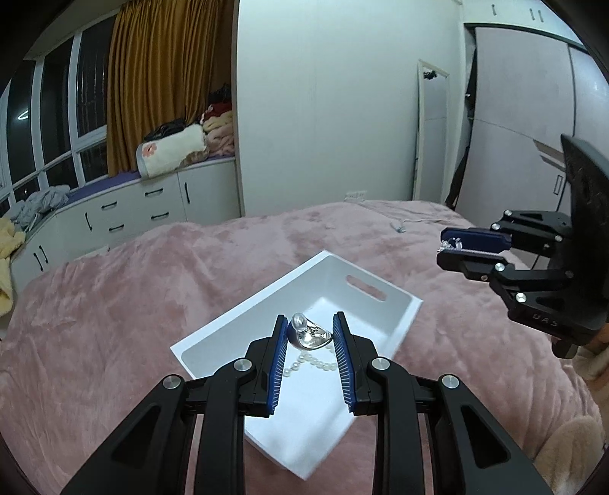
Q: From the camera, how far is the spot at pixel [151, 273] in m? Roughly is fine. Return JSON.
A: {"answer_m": 0.39}
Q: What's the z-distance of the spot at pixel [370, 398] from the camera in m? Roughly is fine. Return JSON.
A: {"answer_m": 0.06}
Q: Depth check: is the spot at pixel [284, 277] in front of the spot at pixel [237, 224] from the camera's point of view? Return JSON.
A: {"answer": true}
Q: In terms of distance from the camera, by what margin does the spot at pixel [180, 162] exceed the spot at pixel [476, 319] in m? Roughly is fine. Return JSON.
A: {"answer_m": 0.75}
